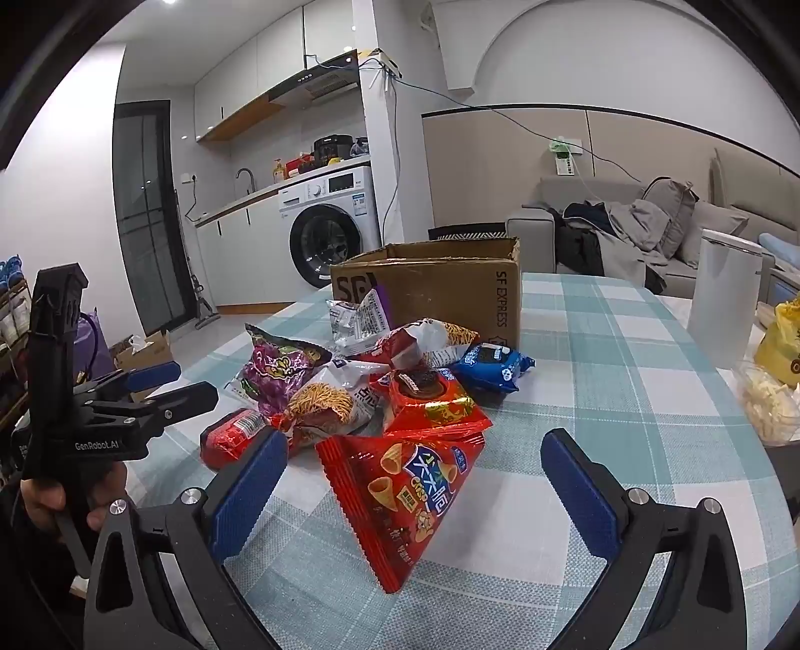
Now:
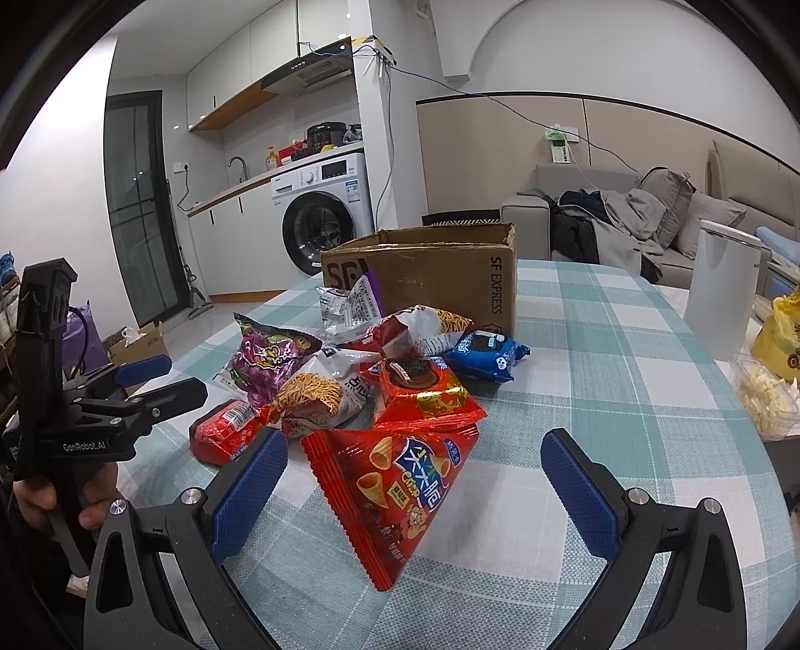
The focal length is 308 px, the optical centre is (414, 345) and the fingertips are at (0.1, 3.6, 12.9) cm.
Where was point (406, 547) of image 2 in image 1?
[414, 550]
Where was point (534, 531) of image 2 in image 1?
[538, 536]
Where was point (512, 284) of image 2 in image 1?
[517, 298]
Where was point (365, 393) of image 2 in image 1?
[374, 403]
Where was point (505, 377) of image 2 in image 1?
[510, 388]
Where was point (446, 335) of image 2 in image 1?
[453, 348]
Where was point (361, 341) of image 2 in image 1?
[371, 353]
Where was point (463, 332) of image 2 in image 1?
[469, 344]
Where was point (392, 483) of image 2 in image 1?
[402, 487]
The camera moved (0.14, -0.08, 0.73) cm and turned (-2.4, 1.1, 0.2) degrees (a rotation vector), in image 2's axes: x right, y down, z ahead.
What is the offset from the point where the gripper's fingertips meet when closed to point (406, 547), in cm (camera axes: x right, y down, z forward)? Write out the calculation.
In image 1: (414, 550)
Lens distortion: too large to triangulate
Estimated depth ≈ 11.8 cm
Right of the camera ≈ -0.3 cm
Down from the camera ≈ 9.2 cm
Offset = (right, down, depth) − fingertips = (-0.3, 9.2, 11.8) − (0.1, 3.6, 12.9) = (-0.4, 5.6, -1.1) cm
Between the fingers? no
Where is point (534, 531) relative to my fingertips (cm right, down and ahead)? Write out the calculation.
In image 1: (538, 536)
Lens distortion: too large to triangulate
Estimated depth ≈ 13.0 cm
Right of the camera ≈ 6.3 cm
Down from the camera ≈ 9.7 cm
Offset = (right, down, depth) − fingertips = (6.3, 9.7, 13.0) − (0.1, 3.6, 12.9) = (6.2, 6.1, 0.1) cm
Between the fingers? no
